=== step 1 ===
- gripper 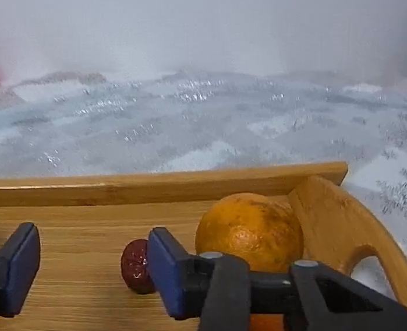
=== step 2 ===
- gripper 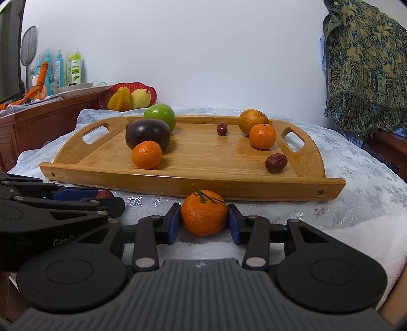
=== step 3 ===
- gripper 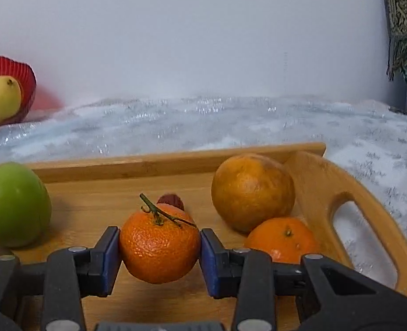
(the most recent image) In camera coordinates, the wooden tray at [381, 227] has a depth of 16.7 cm.
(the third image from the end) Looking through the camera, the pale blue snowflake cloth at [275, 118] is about 42.6 cm away.
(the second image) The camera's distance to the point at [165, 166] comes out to 23.0 cm.
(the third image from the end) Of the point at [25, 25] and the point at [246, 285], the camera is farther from the point at [25, 25].
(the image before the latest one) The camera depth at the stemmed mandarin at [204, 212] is 12.3 cm.
